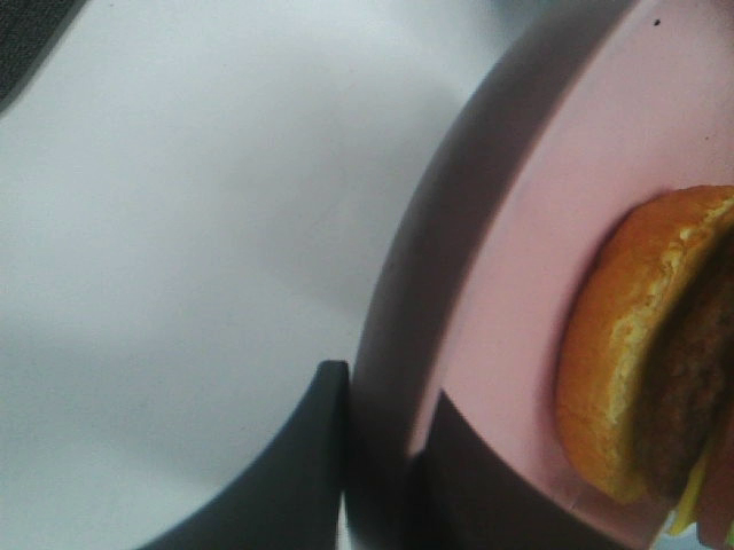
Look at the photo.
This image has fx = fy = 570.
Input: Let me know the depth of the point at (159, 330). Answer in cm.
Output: 22.2 centimetres
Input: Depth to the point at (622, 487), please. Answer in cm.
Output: 14.5 centimetres
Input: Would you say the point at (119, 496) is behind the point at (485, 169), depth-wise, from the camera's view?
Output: yes
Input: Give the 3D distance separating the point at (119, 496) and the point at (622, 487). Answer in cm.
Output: 19.1 centimetres
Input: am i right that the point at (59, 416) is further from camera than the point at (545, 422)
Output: yes
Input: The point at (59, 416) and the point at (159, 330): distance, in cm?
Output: 4.5 centimetres
